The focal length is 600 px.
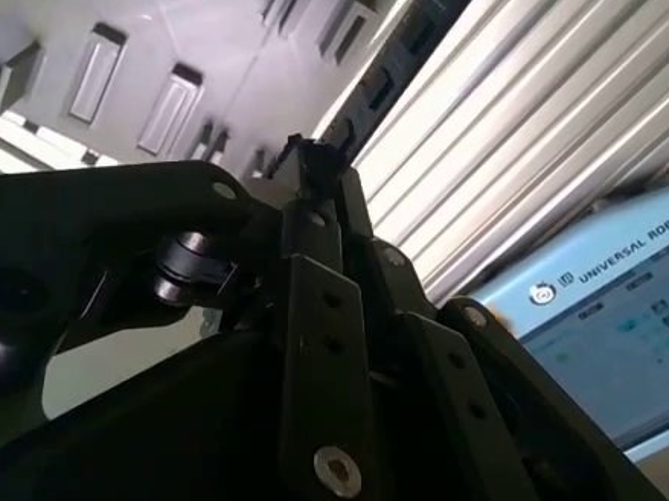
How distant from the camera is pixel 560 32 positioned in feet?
1.115

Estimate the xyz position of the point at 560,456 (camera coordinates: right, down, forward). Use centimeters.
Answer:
(3.4, 3.1, 9.6)

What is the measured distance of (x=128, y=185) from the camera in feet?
0.313

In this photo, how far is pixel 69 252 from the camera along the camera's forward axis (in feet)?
0.255

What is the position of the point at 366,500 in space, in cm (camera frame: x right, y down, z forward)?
(0.3, 2.6, 6.5)

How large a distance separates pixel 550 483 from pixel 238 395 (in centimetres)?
5.1

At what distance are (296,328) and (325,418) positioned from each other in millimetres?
15

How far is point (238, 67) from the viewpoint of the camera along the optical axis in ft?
1.091

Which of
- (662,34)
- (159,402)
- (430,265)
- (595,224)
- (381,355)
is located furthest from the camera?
(430,265)

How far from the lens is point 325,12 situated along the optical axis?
31.8 cm

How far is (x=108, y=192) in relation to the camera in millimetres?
91

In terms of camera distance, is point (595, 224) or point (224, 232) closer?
point (224, 232)

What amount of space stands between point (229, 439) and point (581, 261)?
36.1 centimetres

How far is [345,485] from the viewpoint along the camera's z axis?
65 millimetres

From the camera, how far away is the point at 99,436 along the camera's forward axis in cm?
6.3

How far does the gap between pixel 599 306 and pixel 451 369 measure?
367 millimetres

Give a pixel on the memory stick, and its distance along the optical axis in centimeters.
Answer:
[422,19], 14.2 centimeters

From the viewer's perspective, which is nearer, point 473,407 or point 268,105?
point 473,407
